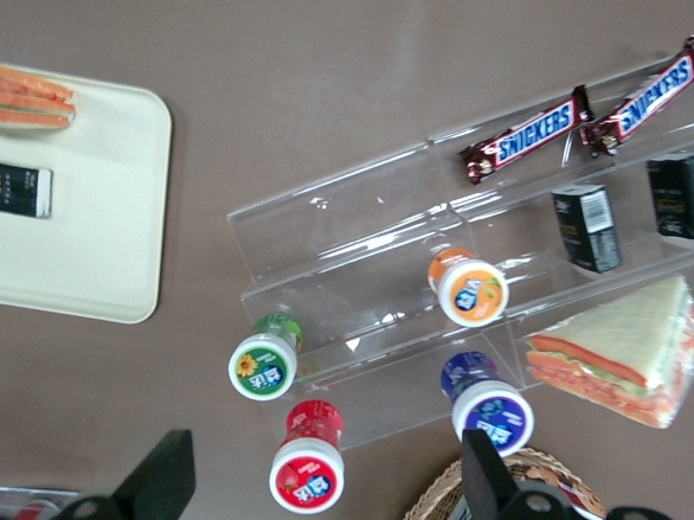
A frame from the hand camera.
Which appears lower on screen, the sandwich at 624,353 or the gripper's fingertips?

the gripper's fingertips

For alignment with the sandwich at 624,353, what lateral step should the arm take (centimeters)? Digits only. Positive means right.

19.4

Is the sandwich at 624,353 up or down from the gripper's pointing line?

down

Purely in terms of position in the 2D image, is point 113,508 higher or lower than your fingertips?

lower

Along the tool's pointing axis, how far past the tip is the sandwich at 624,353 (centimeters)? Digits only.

16.2

